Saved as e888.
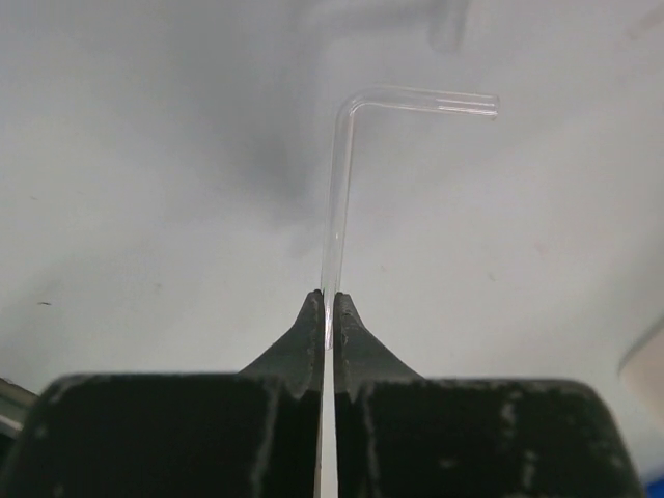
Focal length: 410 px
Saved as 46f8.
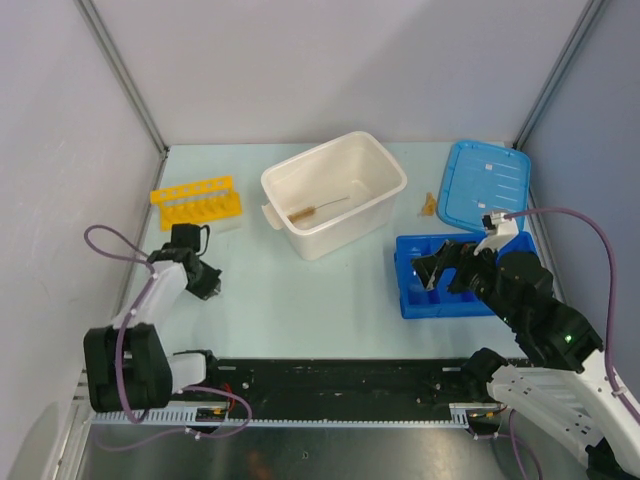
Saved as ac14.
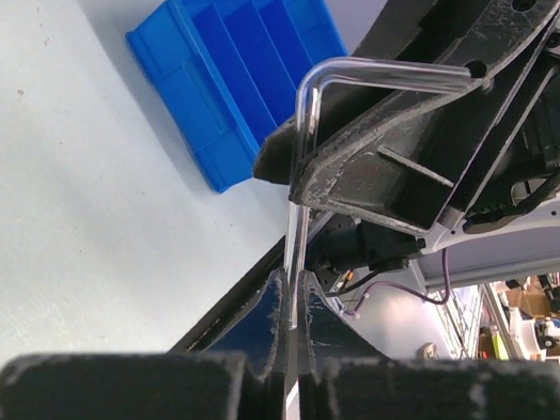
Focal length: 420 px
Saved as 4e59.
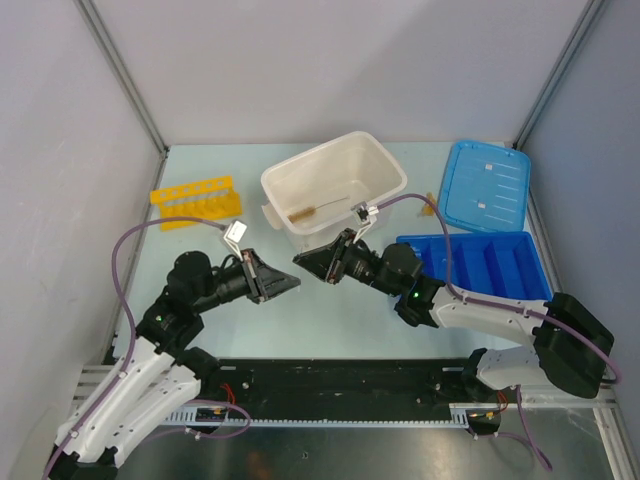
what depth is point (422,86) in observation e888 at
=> around 14.7cm
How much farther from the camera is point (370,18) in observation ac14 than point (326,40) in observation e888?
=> 61.3cm
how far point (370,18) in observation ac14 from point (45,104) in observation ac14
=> around 58.5cm
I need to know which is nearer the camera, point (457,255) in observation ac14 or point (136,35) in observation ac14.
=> point (136,35) in observation ac14
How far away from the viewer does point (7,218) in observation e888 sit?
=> around 14.6cm
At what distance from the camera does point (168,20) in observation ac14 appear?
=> around 40.2cm
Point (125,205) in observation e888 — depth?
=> around 15.2cm
